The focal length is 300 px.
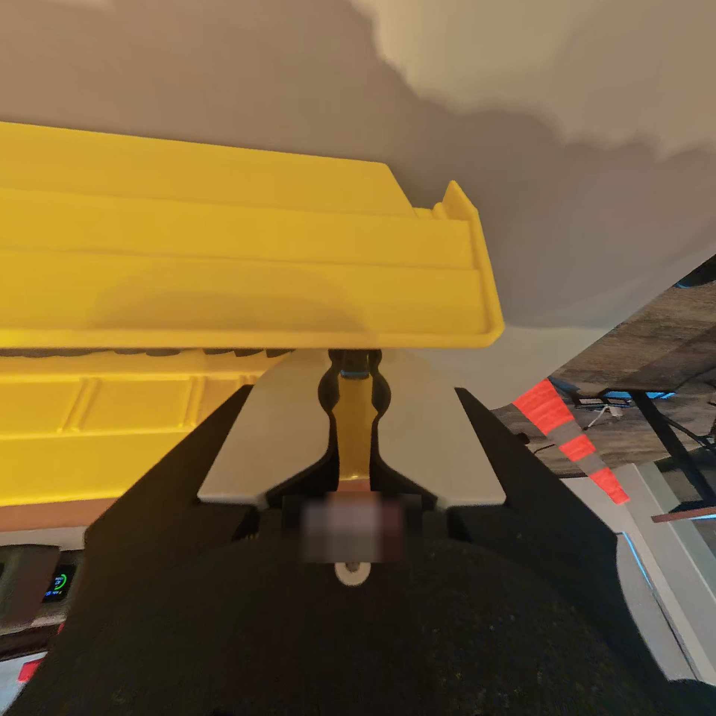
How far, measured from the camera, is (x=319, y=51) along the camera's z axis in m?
0.096

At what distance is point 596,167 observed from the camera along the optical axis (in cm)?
13.5

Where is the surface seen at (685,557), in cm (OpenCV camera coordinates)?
(323.4, 196.9, 296.2)

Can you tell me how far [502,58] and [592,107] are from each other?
0.144 ft

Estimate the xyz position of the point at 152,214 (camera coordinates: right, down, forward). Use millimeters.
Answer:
(-49, -34, 71)

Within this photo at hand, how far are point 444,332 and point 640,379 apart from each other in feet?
8.270

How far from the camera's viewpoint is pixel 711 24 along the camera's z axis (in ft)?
0.327

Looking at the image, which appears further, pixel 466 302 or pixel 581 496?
pixel 581 496

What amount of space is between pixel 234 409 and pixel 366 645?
0.061 m

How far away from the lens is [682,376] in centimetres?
190.2

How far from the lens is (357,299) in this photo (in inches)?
2.54

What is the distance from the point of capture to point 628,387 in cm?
195.0

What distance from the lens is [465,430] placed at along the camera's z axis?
3.13 inches

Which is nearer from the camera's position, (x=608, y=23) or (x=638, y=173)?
(x=608, y=23)

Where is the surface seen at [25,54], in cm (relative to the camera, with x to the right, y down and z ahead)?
(-9.9, -9.1, 9.0)

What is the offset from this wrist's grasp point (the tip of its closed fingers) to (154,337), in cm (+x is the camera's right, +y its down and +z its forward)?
(-3.4, 0.6, -9.1)

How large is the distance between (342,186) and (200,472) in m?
0.096

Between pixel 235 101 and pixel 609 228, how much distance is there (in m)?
0.189

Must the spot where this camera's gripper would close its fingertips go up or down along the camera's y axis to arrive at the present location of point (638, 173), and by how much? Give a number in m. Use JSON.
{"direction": "up", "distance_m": 0.076}

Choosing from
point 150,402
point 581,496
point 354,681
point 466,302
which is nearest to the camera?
point 354,681

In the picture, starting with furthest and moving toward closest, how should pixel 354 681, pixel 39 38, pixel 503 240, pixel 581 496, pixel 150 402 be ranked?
1. pixel 581 496
2. pixel 503 240
3. pixel 150 402
4. pixel 39 38
5. pixel 354 681

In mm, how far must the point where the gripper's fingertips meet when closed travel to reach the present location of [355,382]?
25

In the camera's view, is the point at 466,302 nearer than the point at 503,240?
Yes

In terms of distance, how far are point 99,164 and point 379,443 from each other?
0.369 feet

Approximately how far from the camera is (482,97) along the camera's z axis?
110mm

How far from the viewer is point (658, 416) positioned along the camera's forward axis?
1971 millimetres

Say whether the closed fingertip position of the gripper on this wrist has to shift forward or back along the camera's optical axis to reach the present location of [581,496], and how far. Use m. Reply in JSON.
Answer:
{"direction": "forward", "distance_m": 3.436}
